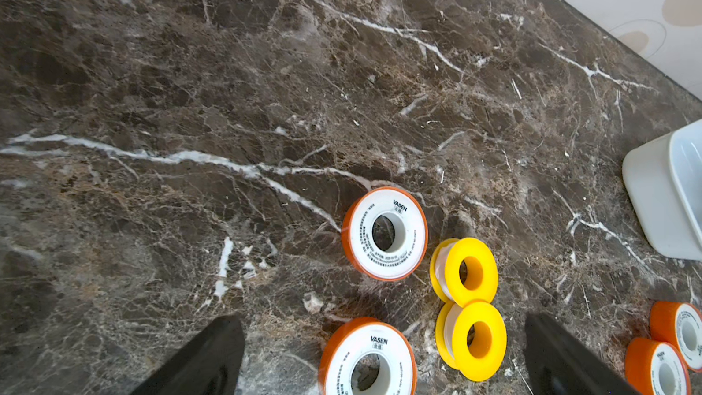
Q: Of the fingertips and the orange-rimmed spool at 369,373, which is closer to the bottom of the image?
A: the orange-rimmed spool at 369,373
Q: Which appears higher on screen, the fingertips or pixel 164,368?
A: the fingertips
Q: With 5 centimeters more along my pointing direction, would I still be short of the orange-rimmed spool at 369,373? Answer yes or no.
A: yes
